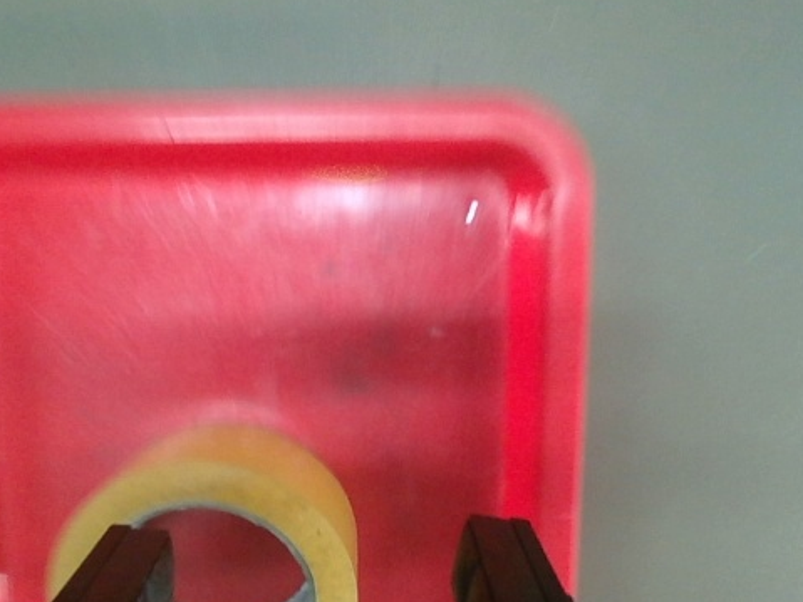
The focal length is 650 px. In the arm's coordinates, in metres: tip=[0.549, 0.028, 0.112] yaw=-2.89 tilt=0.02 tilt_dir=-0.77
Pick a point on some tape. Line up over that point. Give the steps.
Tape: pixel (220, 569)
Where the gripper would land: (321, 534)
Error right in the picture ≈ -0.052 m
Error up in the picture ≈ -0.056 m
Picture right, in the arm's axes = (cos(yaw), sin(yaw)) = (cos(-2.89), sin(-2.89)) = (-0.969, -0.249)
Picture up, in the arm's axes = (-sin(yaw), cos(yaw)) = (0.249, -0.969)
Move = error right * picture right + error up * picture up = -0.052 * (-0.969, -0.249) + (-0.056) * (0.249, -0.969) = (0.036, 0.067) m
New position = tip + move = (0.549, 0.028) + (0.036, 0.067) = (0.585, 0.095) m
Length of the move = sqrt(0.036^2 + 0.067^2) = 0.076 m
Lined up before moving (within 0.02 m)? 0.076 >= 0.02, so no
